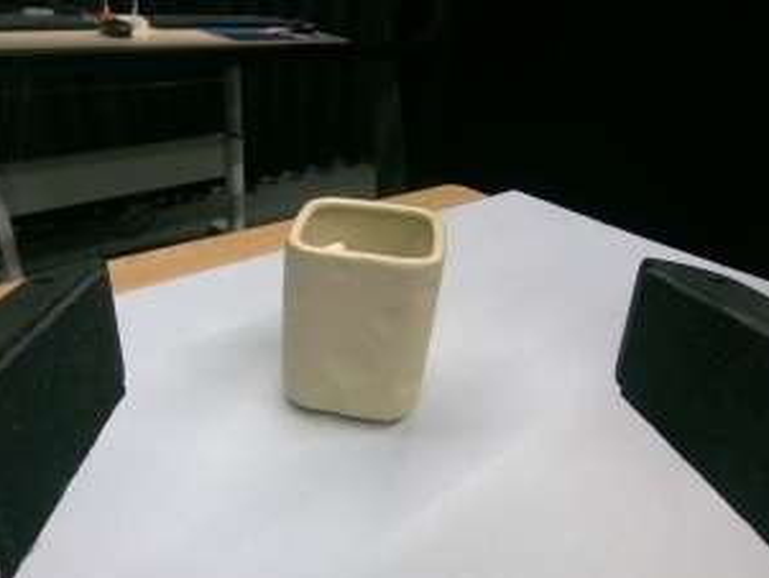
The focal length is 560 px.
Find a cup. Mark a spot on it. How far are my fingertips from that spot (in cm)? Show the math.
Where the fingertips would meet: pixel (379, 317), depth ≈ 11.2 cm
Cup: pixel (338, 308), depth ≈ 28.7 cm
Ahead = object depth - fingertip depth = 28.7 - 11.2 = 17.5 cm
Right of the fingertips ≈ -0.5 cm
Down from the fingertips ≈ -0.2 cm
Straight-line distance = √(ahead² + right² + down²) = √(17.5² + (-0.5)² + (-0.2)²) = 17.5 cm
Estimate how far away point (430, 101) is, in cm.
149.5
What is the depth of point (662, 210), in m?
0.944
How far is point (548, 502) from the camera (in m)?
0.283
